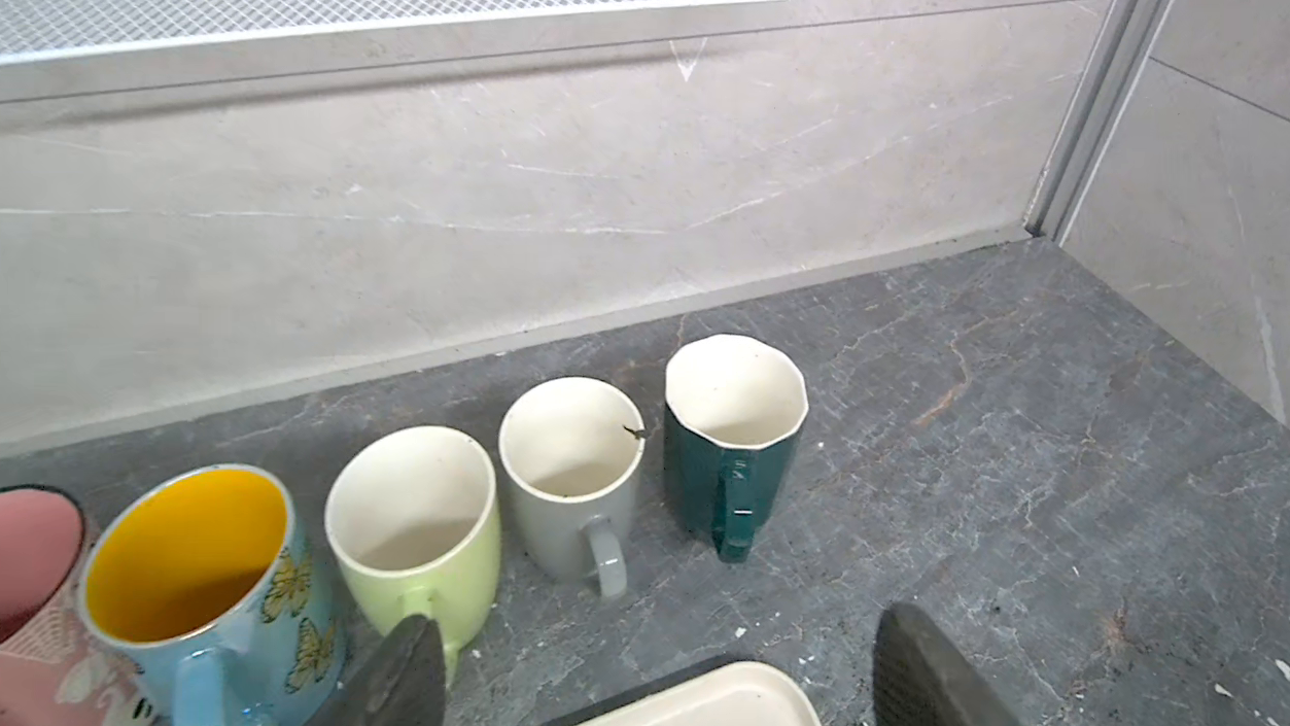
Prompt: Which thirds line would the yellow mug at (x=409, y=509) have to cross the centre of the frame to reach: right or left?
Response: Right

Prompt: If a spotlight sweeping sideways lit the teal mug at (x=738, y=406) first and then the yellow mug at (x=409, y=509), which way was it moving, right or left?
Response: Left

